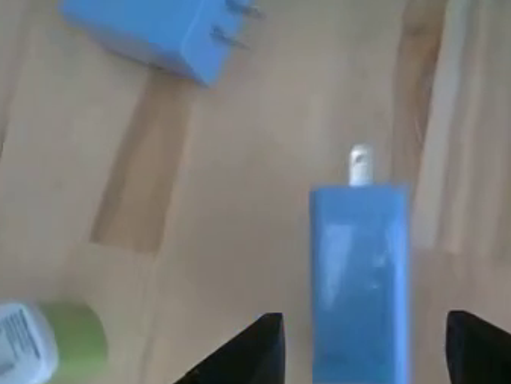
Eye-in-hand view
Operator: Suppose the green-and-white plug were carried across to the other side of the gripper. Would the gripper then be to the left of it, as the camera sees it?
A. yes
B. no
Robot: A
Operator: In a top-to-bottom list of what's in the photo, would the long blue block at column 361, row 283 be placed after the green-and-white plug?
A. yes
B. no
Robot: B
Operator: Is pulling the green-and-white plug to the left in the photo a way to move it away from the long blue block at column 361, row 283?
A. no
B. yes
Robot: B
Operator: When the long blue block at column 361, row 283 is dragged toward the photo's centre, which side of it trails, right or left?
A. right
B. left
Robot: A
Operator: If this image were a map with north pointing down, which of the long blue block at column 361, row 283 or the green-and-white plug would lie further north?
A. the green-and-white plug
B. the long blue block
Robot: A
